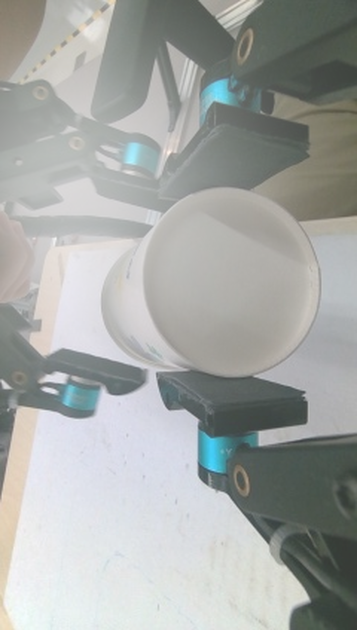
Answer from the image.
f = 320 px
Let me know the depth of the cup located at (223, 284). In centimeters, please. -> 8.9 centimeters
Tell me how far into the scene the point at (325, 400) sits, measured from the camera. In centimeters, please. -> 20.5 centimeters
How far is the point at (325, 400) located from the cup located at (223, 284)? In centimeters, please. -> 15.5 centimeters
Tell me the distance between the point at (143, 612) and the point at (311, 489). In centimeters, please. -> 32.8 centimeters
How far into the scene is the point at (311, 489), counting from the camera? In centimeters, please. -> 5.2 centimeters
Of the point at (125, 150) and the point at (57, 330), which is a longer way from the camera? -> The point at (57, 330)
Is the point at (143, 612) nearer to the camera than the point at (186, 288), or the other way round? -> The point at (186, 288)
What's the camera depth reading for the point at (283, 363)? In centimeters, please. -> 22.8 centimeters
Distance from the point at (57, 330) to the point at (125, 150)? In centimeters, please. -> 37.1 centimeters
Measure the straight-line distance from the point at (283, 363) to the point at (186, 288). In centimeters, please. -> 16.4 centimeters
